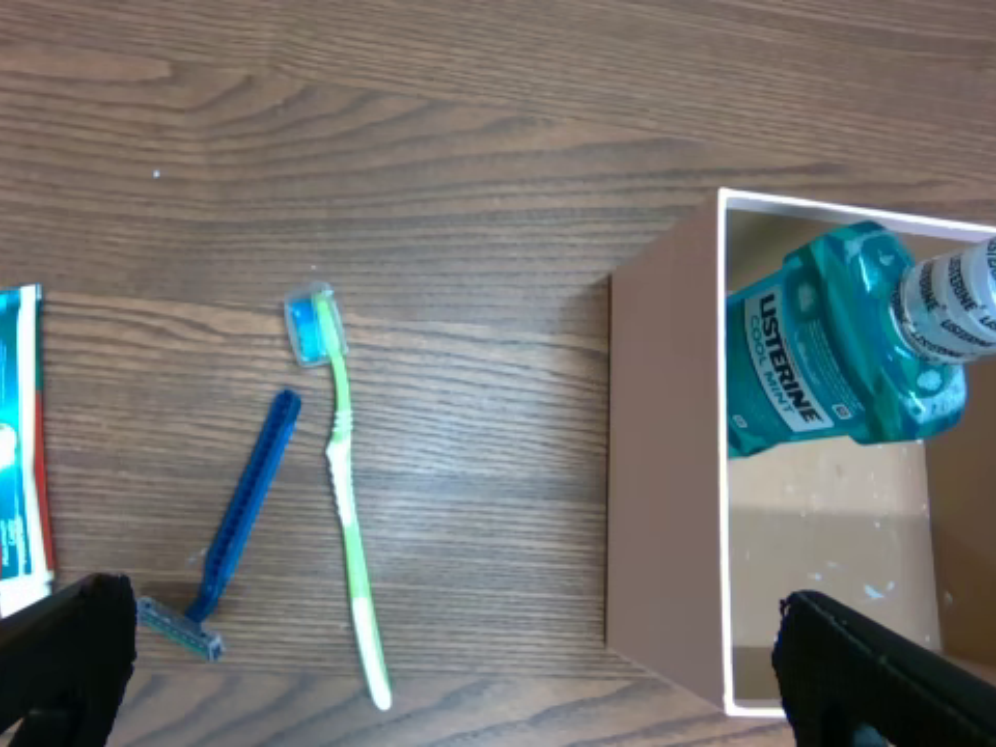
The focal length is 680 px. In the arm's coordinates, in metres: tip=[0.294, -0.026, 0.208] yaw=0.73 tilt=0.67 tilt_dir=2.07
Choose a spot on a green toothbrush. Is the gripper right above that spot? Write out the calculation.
Green toothbrush: at (310, 310)
Spot straight below the gripper: (362, 542)
Error right in the image ≈ -0.028 m
Error up in the image ≈ 0.104 m
Image right, in the arm's axes = (cos(yaw), sin(yaw)) = (cos(0.73), sin(0.73)) = (0.745, 0.667)
Image up, in the arm's axes = (-sin(yaw), cos(yaw)) = (-0.667, 0.745)
Move = error right × image right + error up × image up = -0.028 × (0.745, 0.667) + 0.104 × (-0.667, 0.745) = (-0.090, 0.059) m
New position = tip + move = (0.294, -0.026) + (-0.090, 0.059) = (0.204, 0.033) m
Distance to move = √((-0.090)² + 0.059²) = 0.108 m
Lined up (within 0.02 m)? 0.108 ≥ 0.02, so no
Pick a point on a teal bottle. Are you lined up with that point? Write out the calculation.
Teal bottle: at (858, 330)
Spot straight below the gripper: (362, 542)
Error right in the image ≈ 0.148 m
Error up in the image ≈ 0.072 m
Image right, in the arm's axes = (cos(yaw), sin(yaw)) = (cos(0.73), sin(0.73)) = (0.745, 0.667)
Image up, in the arm's axes = (-sin(yaw), cos(yaw)) = (-0.667, 0.745)
Move = error right × image right + error up × image up = 0.148 × (0.745, 0.667) + 0.072 × (-0.667, 0.745) = (0.062, 0.152) m
New position = tip + move = (0.294, -0.026) + (0.062, 0.152) = (0.356, 0.126) m
Distance to move = √(0.062² + 0.152²) = 0.164 m
Lined up (within 0.02 m)? 0.164 ≥ 0.02, so no
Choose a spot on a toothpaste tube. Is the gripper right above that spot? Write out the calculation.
Toothpaste tube: at (1, 312)
Spot straight below the gripper: (362, 542)
Error right in the image ≈ -0.158 m
Error up in the image ≈ 0.095 m
Image right, in the arm's axes = (cos(yaw), sin(yaw)) = (cos(0.73), sin(0.73)) = (0.745, 0.667)
Image up, in the arm's axes = (-sin(yaw), cos(yaw)) = (-0.667, 0.745)
Move = error right × image right + error up × image up = -0.158 × (0.745, 0.667) + 0.095 × (-0.667, 0.745) = (-0.181, -0.035) m
New position = tip + move = (0.294, -0.026) + (-0.181, -0.035) = (0.113, -0.061) m
Distance to move = √((-0.181)² + (-0.035)²) = 0.184 m
Lined up (within 0.02 m)? 0.184 ≥ 0.02, so no
